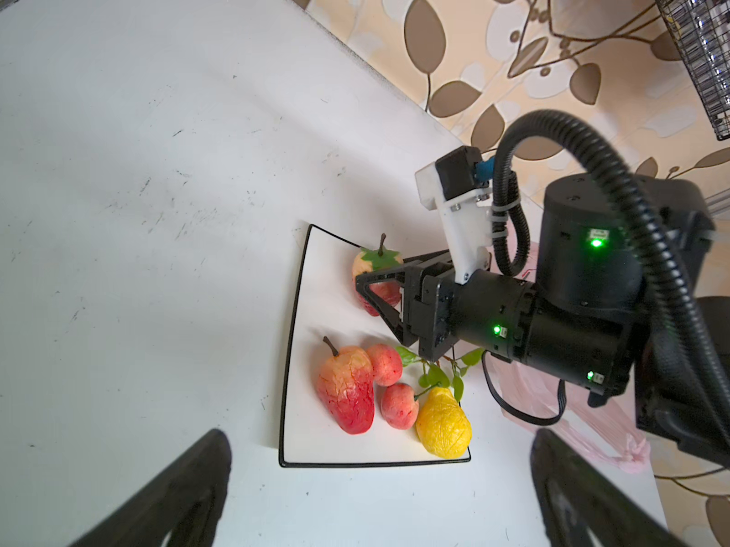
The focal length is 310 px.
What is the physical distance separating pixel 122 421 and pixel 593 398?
0.312 metres

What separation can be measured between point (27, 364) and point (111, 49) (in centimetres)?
28.2

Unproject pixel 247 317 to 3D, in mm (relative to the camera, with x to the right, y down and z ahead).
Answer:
(-108, 38, 289)

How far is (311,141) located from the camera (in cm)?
41.4

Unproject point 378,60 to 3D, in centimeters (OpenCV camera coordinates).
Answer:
(2.8, -37.8, 58.1)

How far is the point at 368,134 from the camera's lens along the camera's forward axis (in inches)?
19.01

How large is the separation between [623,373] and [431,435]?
0.173 meters

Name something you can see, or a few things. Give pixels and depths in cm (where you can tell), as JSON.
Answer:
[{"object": "yellow-red fake fruit", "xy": [382, 289]}, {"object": "white black-rimmed plate", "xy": [297, 332], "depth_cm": 30.0}]

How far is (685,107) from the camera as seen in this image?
550 millimetres

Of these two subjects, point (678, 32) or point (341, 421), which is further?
point (678, 32)

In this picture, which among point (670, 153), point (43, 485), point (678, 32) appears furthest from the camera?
point (670, 153)

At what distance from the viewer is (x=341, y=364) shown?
0.262m

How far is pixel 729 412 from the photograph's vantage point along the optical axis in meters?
0.101

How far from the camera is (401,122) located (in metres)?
0.549

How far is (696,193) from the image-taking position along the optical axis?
0.135 meters

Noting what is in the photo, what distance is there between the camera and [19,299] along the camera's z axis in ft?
0.718

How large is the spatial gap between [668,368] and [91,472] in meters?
0.341

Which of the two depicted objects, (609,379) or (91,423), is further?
(91,423)
